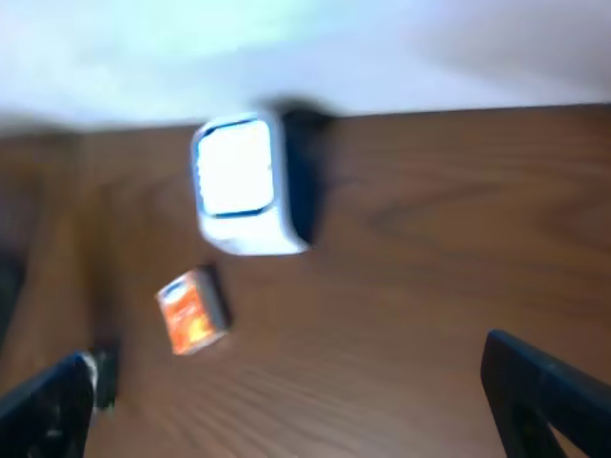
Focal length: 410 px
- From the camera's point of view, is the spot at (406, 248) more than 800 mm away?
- no
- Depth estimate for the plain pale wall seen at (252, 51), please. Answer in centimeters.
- approximately 33.7 cm
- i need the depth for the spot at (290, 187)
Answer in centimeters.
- approximately 44.2 cm
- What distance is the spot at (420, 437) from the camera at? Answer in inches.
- approximately 12.9 in
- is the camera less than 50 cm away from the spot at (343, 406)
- yes
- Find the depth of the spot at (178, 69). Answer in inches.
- approximately 15.2 in
